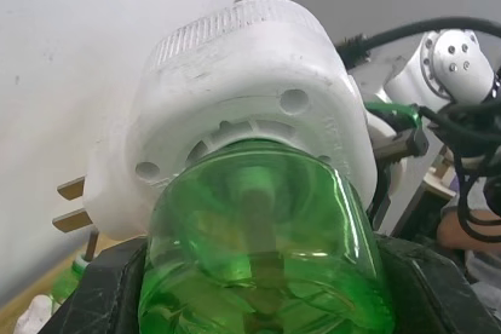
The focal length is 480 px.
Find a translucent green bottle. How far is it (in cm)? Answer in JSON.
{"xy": [264, 298], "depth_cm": 7.6}
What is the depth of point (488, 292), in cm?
97.0
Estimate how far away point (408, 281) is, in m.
0.074
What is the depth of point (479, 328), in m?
0.062
